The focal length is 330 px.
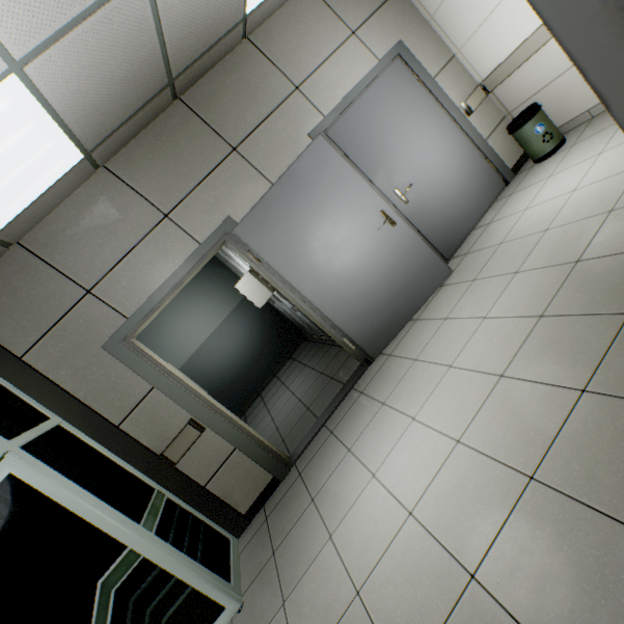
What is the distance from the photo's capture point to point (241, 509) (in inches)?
131

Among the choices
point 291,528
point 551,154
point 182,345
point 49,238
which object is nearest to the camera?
point 291,528

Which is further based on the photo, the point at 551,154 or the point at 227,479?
the point at 551,154

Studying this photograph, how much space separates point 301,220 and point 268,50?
1.89m

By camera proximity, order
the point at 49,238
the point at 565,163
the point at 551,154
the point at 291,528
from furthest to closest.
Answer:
the point at 551,154 > the point at 565,163 > the point at 49,238 > the point at 291,528

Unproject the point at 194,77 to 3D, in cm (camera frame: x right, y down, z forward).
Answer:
(-114, -228, 331)

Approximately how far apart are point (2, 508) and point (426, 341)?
340cm

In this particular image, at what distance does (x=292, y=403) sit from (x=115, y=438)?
2425 millimetres

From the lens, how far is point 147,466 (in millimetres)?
3118

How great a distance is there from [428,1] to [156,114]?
3.42 metres

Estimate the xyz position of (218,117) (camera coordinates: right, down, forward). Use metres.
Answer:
(-0.95, -1.97, 3.44)

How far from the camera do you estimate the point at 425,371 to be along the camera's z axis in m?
2.78

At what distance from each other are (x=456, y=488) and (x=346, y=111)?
3804 millimetres

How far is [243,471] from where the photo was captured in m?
3.35

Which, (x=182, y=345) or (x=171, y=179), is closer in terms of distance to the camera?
(x=171, y=179)

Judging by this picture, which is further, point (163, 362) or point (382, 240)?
point (382, 240)

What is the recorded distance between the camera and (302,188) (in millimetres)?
3380

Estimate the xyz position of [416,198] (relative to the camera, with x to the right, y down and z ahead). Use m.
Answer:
(1.25, -1.34, 3.95)

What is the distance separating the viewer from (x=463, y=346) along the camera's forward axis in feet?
8.53

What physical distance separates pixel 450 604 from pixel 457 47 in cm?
539

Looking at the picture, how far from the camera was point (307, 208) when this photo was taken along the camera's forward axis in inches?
134

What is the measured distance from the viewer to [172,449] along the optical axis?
3.14 metres

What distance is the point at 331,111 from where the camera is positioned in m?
3.72
